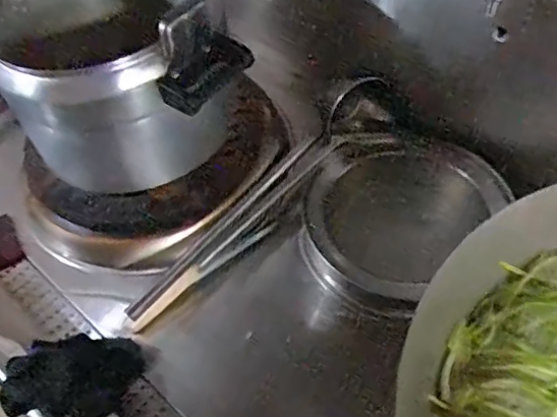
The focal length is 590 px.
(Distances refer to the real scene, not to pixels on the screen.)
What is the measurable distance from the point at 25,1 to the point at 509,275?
0.738m

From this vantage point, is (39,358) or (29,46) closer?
(39,358)

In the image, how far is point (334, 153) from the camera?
95.8 cm

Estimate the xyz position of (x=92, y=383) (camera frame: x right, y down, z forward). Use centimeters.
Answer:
(-23.8, 22.3, 74.9)

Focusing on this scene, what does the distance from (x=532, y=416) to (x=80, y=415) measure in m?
0.511

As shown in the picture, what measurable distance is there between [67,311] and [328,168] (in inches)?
17.86

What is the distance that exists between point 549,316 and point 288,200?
1.395 feet

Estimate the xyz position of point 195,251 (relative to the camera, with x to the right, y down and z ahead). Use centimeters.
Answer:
(-12.2, 6.3, 85.6)

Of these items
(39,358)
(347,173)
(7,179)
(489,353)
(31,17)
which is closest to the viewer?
(489,353)

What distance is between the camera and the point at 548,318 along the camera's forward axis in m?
0.615

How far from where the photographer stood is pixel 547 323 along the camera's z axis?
61.1 centimetres

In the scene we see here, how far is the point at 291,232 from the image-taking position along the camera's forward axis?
92.3 cm

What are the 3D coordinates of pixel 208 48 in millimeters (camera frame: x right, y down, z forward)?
(-92, -209, 760)

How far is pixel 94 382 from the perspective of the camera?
29.55 inches

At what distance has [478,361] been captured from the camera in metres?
0.594

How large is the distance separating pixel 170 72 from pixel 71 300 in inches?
14.99

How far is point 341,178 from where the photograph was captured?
0.950m

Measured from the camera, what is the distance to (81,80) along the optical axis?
0.754 metres

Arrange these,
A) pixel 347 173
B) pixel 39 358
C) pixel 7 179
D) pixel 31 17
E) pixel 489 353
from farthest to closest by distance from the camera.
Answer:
pixel 7 179
pixel 347 173
pixel 31 17
pixel 39 358
pixel 489 353

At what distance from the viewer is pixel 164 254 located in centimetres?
86.7

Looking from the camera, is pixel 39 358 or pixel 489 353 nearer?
pixel 489 353

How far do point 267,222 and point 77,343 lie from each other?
324 millimetres

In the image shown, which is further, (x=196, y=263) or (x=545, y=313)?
(x=196, y=263)
